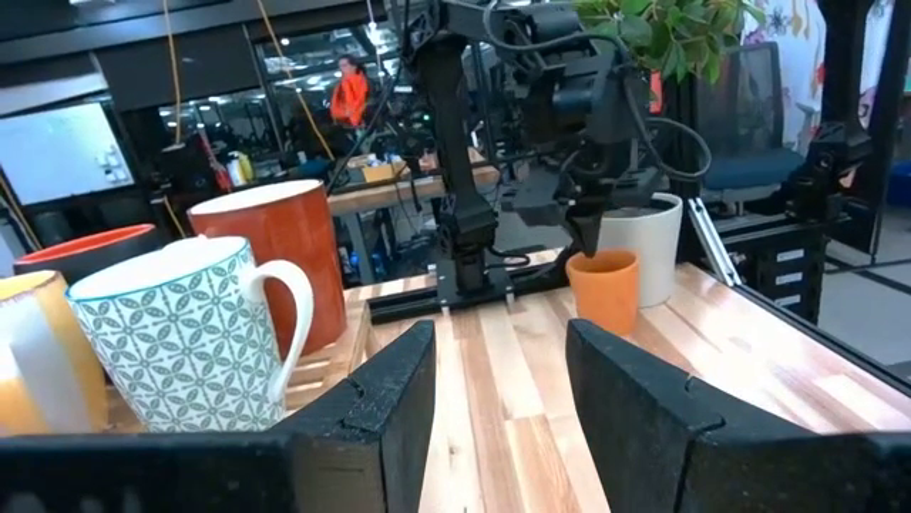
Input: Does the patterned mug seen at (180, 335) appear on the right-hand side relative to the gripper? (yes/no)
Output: no
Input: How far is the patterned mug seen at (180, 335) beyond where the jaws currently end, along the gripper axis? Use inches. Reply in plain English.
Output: Roughly 3.8 inches ahead of the tips.
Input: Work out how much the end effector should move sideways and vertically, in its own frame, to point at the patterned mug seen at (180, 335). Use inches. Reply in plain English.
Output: Shift 5.7 inches left and 2.1 inches down.
